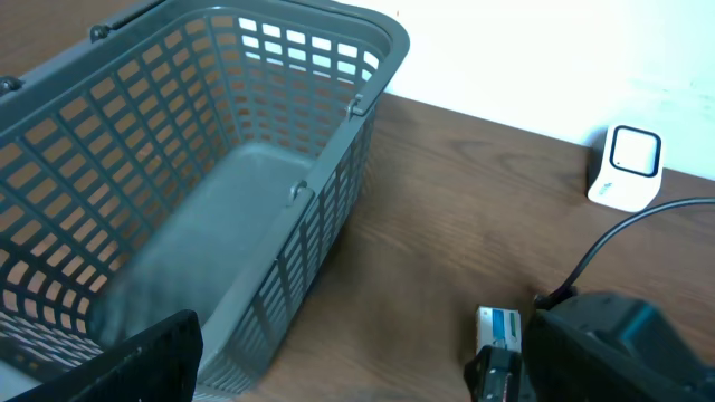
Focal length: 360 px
Q: Is the box at pixel [498, 327] beyond where the jaws end up after a 10 centimeters advance along their pointing direction? Return a boolean.
A: true
Q: What lateral correction lines the TCP up with the box at pixel [498, 327]? In centimetres, please.
A: 17.2 centimeters right
